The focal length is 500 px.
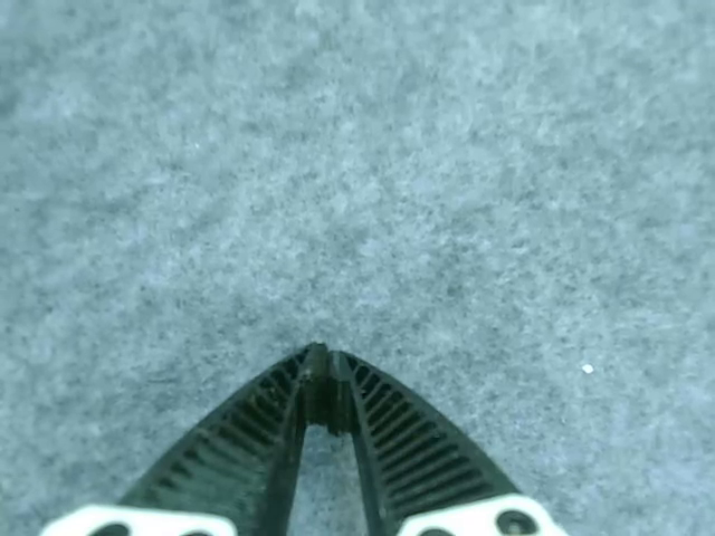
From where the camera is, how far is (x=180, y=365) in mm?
130

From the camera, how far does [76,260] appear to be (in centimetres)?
13.3

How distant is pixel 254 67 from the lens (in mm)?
136

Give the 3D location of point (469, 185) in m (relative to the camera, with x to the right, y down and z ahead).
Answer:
(0.025, -0.021, 0.127)

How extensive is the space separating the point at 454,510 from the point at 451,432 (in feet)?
0.060

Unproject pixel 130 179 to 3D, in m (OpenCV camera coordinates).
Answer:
(-0.064, -0.024, 0.134)

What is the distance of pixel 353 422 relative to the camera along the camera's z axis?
104 millimetres

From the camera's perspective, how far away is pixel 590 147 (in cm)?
12.8

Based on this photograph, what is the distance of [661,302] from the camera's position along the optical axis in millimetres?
128

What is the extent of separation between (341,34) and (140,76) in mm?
56

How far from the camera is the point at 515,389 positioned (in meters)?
0.127

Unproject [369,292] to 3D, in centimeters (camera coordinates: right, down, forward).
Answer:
(0.0, 0.6, 12.8)

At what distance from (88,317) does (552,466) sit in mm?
124

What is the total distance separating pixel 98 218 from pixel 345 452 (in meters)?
0.089

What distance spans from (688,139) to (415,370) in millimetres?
91

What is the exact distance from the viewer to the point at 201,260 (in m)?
0.131

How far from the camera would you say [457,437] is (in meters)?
0.092

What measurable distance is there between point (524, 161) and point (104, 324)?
116 millimetres
